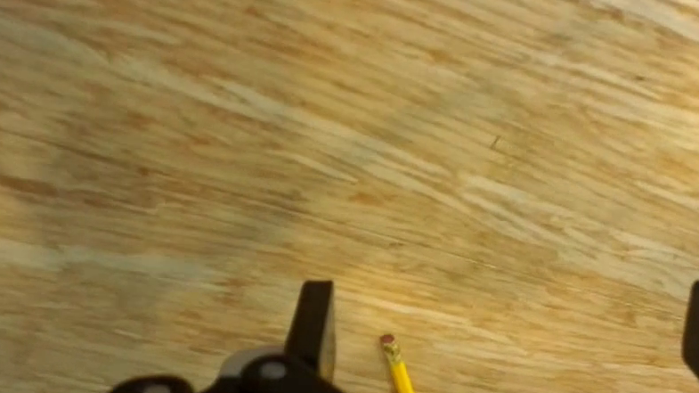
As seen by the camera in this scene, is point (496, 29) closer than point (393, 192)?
Yes

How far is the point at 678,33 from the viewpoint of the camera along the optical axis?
0.827 ft

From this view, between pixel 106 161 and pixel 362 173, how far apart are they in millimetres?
100

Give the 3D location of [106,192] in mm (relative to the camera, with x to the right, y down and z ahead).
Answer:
(-97, -1, 268)

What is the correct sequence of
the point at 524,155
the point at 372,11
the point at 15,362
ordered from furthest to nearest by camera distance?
the point at 15,362, the point at 524,155, the point at 372,11

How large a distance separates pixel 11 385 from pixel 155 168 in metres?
0.13

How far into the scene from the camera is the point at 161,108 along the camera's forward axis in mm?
254

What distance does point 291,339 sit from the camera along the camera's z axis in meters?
0.13

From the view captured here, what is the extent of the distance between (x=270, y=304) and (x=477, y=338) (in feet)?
0.33

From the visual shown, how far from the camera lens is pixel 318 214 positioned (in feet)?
0.91

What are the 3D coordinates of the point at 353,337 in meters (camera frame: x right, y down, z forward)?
(0.002, 0.067, 0.306)

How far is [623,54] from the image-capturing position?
0.26m

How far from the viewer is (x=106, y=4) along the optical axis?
9.32 inches

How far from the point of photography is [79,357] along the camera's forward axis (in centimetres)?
30.2

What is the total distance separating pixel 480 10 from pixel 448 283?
0.12m

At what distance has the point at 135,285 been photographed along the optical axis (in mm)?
287

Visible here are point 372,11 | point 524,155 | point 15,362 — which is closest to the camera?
point 372,11

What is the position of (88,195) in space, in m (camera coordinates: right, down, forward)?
(-0.104, 0.000, 0.268)

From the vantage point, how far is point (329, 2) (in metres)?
0.24

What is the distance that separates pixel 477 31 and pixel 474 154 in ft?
0.16

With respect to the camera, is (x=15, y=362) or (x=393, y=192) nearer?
(x=393, y=192)

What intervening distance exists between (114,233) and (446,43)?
0.507ft

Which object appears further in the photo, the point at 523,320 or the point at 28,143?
the point at 523,320
